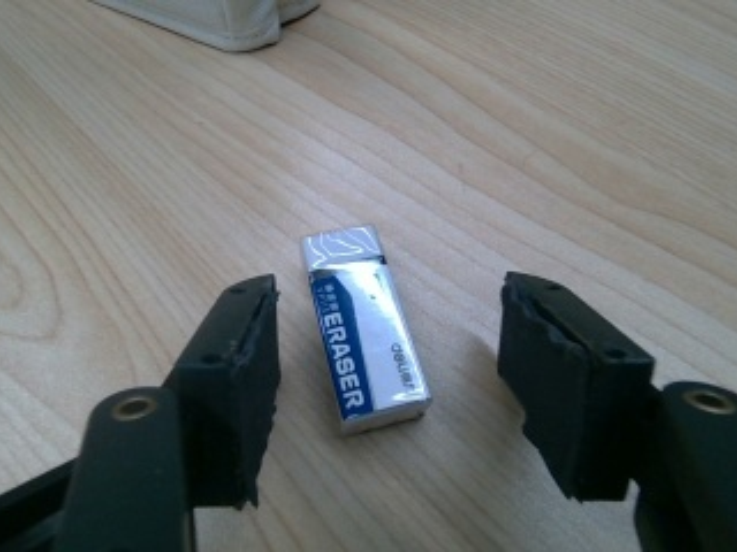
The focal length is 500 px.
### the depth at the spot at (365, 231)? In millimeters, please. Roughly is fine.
113 mm

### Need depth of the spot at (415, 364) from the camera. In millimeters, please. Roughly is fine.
97 mm

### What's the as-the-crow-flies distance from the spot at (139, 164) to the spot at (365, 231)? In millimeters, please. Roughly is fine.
69 mm

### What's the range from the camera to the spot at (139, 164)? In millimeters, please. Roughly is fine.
135 mm

